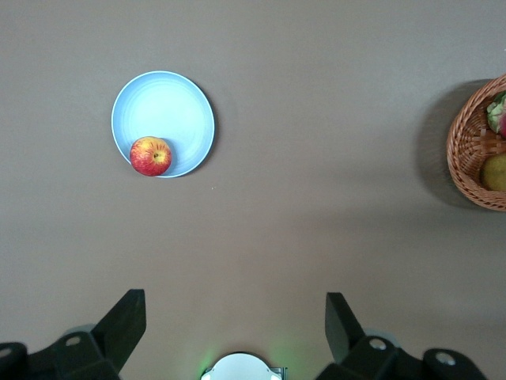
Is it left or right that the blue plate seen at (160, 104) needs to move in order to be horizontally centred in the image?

Right

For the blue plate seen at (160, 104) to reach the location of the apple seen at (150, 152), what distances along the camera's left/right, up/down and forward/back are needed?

Left: 1 centimeter, down: 10 centimeters, back: 3 centimeters

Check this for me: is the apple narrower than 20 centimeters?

Yes

